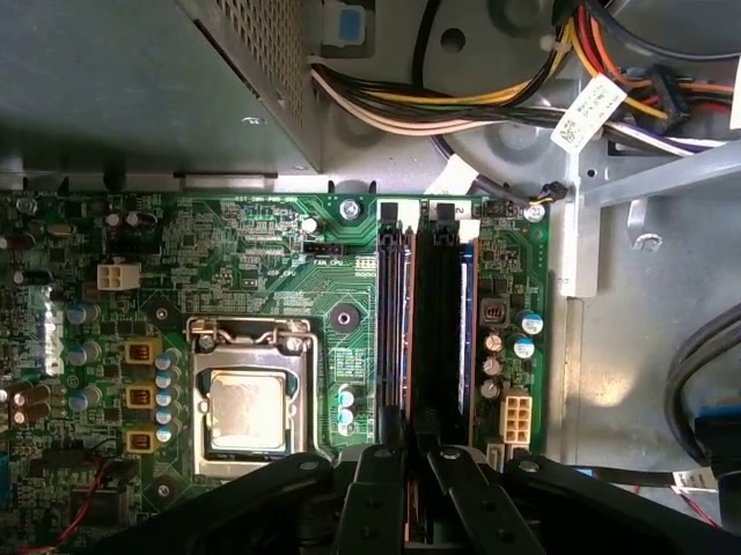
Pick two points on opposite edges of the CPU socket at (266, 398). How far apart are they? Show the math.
Actual span: about 4.7 cm
Edge pixels: (192, 398), (309, 398)
Span in the image = 309 - 192 = 117 px
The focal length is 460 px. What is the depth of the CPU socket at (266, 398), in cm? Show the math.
Depth = focal length * actual span / span in the image = 460 * 4.7 / 117 = 18.5 cm
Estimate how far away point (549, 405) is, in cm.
19.4
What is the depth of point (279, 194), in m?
0.183
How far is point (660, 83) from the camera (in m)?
0.160
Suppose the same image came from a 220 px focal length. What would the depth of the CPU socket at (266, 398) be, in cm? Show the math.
Depth = focal length * actual span / span in the image = 220 * 4.7 / 117 = 8.8 cm
